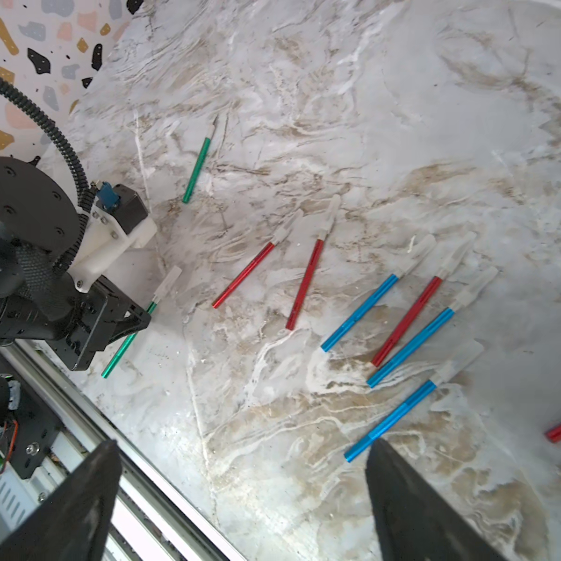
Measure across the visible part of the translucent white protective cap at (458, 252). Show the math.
Physical size ≈ 4.9 cm
Edge pixels: (439, 277), (474, 233)
Size in pixels = √((474 - 439)² + (277 - 233)²) = 56 px
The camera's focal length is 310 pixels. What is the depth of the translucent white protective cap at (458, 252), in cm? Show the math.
Distance = focal length × physical size / size in pixels = 310 × 4.9 / 56 = 27.1 cm
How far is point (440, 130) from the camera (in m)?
0.332
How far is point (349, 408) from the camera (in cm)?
28.1
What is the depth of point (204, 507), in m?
0.298
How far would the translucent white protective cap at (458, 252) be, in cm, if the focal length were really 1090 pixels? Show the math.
Distance = focal length × physical size / size in pixels = 1090 × 4.9 / 56 = 95.4 cm
